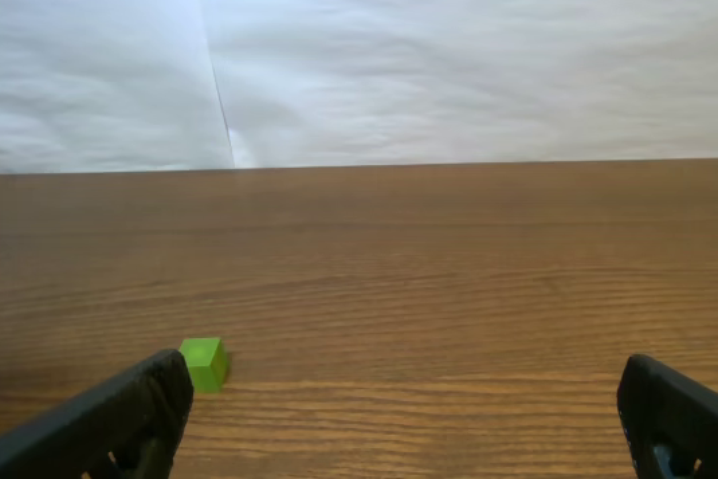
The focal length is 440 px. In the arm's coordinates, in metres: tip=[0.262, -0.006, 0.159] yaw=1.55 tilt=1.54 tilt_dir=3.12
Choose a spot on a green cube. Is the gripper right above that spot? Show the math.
Green cube: pixel (203, 350)
Where the gripper would land: below the image
Gap right in the image ≈ -0.144 m
Gap up in the image ≈ 0.150 m
Image right, in the arm's axes = (cos(yaw), sin(yaw)) = (cos(1.55), sin(1.55)) = (0.021, 1.000)
Image up, in the arm's axes = (-sin(yaw), cos(yaw)) = (-1.000, 0.021)
Move = gap right × image right + gap up × image up = -0.144 × (0.021, 1.000) + 0.150 × (-1.000, 0.021) = (-0.153, -0.141) m
Goal = tip + move = (0.262, -0.006) + (-0.153, -0.141) = (0.109, -0.147) m
Length of the move = √((-0.153)² + (-0.141)²) = 0.208 m
Lined up (within 0.02 m)? 0.208 ≥ 0.02, so no
